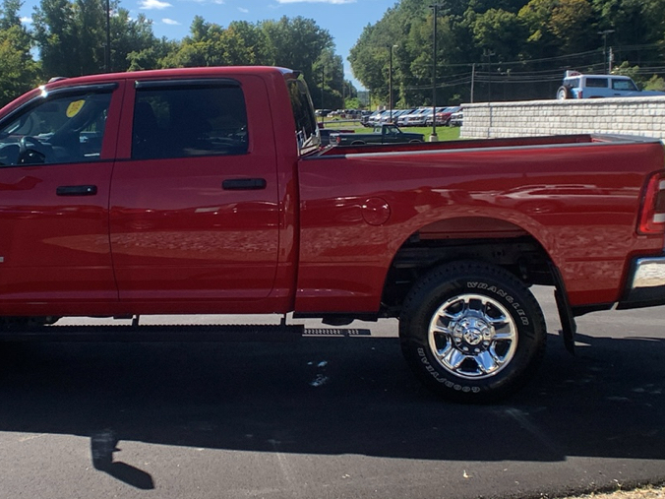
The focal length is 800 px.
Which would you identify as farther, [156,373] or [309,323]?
[309,323]

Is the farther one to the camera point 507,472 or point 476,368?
point 476,368

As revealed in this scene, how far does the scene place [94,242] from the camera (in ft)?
16.3

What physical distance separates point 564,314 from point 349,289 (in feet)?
4.42

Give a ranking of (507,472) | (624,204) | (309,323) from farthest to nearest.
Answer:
1. (309,323)
2. (624,204)
3. (507,472)

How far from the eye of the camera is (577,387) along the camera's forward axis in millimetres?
5612

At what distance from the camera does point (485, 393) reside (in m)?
5.16

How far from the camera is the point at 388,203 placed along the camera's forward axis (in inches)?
196

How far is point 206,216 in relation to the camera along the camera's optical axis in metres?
4.92

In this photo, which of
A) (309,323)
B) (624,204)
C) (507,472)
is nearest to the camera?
(507,472)

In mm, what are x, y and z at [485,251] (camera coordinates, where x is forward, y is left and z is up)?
(5295, -953, -2)

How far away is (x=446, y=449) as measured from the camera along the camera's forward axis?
14.9ft

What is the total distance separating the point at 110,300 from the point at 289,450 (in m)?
1.56

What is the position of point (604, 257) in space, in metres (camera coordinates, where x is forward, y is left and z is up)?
(5.11, -1.62, -0.03)

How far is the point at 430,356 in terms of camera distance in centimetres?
513

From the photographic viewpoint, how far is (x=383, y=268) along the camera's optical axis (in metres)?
5.10

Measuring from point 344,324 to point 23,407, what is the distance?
7.09 feet

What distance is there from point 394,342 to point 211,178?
2.47 meters

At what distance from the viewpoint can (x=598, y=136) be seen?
20.0 feet

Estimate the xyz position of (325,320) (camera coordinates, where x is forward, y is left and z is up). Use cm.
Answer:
(528, 7, -46)

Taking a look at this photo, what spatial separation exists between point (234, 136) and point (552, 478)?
8.72ft

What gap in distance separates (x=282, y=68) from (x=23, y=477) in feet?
10.2

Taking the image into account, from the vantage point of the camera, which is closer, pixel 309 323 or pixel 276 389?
pixel 276 389
